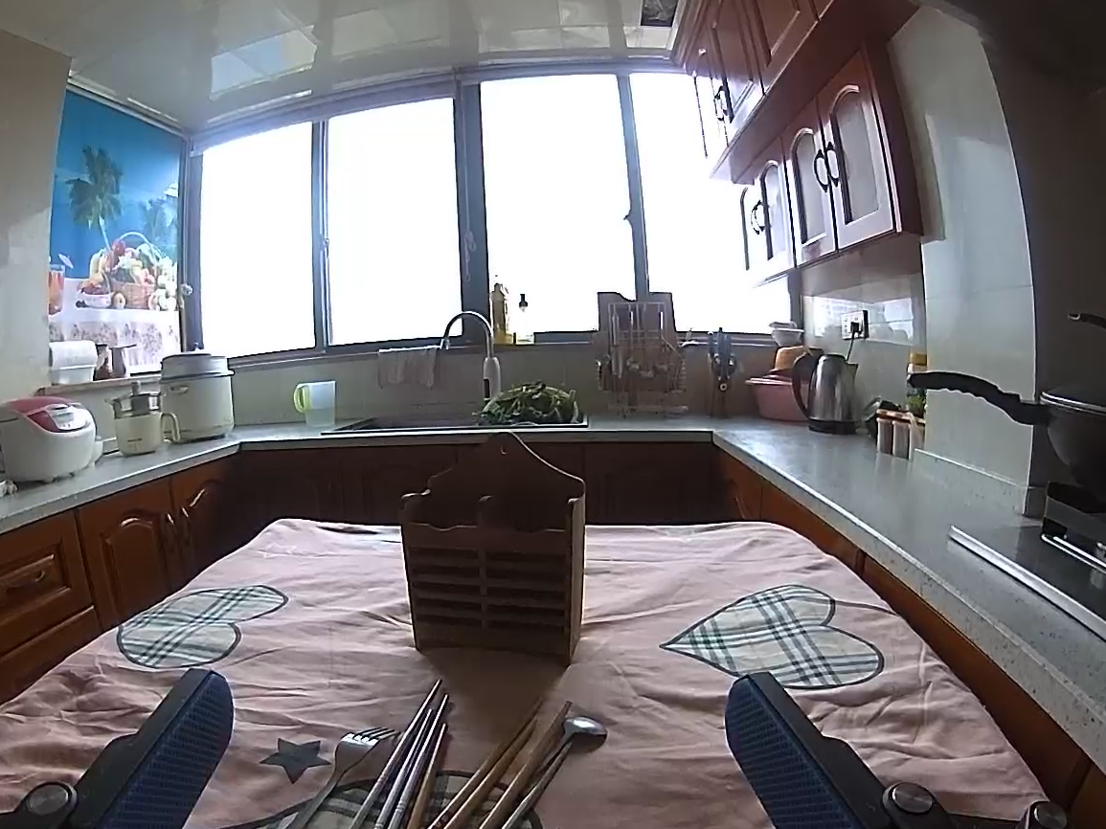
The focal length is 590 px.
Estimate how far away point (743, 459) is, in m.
1.18
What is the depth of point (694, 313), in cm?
210.2
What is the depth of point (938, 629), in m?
0.41
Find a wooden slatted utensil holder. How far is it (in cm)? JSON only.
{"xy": [493, 538], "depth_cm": 46.8}
